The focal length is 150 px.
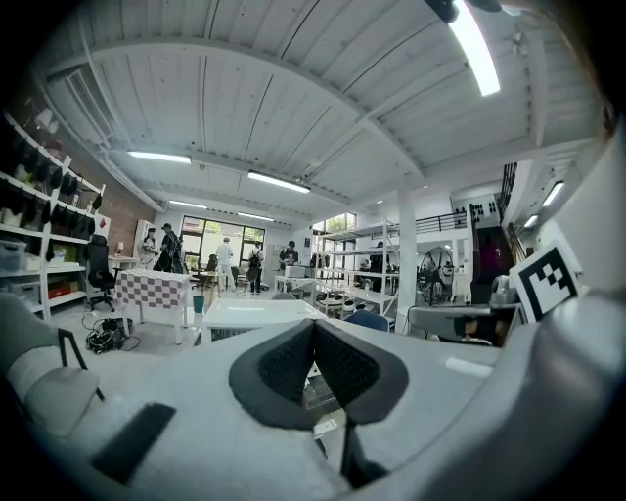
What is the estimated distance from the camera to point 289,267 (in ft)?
11.116

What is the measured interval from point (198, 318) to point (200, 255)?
124.79 inches

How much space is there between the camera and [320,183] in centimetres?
321.1

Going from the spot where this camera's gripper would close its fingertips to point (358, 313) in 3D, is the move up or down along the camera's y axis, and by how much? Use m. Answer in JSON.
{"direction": "down", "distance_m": 0.427}

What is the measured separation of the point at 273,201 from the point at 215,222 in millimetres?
2277

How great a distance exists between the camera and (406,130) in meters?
1.516

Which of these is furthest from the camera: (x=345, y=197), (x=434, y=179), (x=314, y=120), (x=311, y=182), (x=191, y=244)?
(x=191, y=244)

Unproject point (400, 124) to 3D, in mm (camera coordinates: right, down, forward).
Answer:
(1148, -1595, 1450)

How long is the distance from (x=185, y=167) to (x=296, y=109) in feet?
9.277

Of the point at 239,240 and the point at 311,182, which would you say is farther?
the point at 239,240

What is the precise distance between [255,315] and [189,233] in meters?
5.716

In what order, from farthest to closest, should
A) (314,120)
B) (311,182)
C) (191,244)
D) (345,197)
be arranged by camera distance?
(191,244) → (345,197) → (311,182) → (314,120)

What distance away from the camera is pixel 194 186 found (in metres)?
3.274

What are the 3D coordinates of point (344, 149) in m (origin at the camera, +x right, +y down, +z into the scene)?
(0.503, -1.548, 2.100)

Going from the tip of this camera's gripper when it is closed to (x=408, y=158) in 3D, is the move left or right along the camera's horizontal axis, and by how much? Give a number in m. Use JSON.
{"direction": "right", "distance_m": 1.422}

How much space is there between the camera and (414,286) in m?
2.241

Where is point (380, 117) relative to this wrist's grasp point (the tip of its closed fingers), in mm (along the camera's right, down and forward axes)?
(846, -1670, 1312)

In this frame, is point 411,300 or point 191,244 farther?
point 191,244

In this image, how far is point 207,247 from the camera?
4466 mm

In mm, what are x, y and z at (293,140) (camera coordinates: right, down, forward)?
(-302, -1626, 1990)

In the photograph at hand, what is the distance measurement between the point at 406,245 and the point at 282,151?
8.911 feet

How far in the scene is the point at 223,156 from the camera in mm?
2241

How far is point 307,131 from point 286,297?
2.221 m

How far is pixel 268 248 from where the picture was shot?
204.24 inches

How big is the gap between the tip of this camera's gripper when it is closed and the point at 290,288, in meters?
3.252

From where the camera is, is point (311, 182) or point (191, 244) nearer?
point (311, 182)

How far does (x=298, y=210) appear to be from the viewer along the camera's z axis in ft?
16.355
